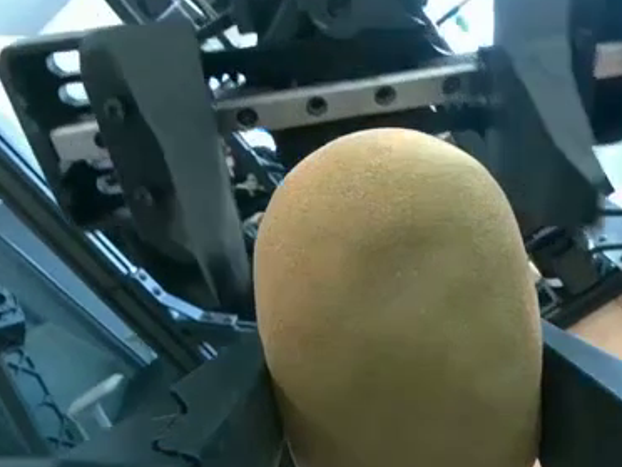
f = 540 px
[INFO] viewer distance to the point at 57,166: 159mm
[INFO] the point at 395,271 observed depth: 74mm
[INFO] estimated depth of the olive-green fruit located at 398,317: 75mm
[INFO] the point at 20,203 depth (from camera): 512mm
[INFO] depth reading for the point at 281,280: 80mm
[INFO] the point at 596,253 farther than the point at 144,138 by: 355mm
